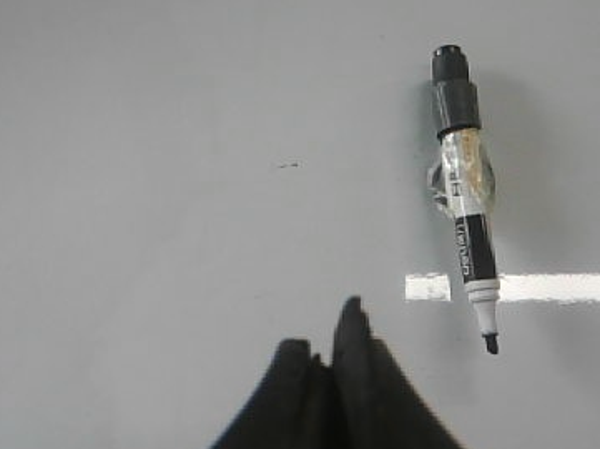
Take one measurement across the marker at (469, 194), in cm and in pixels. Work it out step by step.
Actual span ≈ 13.5 cm
Edge pixels: (450, 44), (489, 351)
Span in the image = √((489 − 450)² + (351 − 44)²) = 309 px
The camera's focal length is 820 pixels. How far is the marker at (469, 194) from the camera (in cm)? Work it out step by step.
Distance = focal length × actual span ÷ span in the image = 820 × 13.5 ÷ 309 = 35.8 cm
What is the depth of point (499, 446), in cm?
35.6
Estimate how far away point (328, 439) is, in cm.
10.3
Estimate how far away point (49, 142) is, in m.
0.38
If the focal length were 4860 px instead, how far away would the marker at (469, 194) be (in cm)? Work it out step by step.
Distance = focal length × actual span ÷ span in the image = 4860 × 13.5 ÷ 309 = 212.3 cm
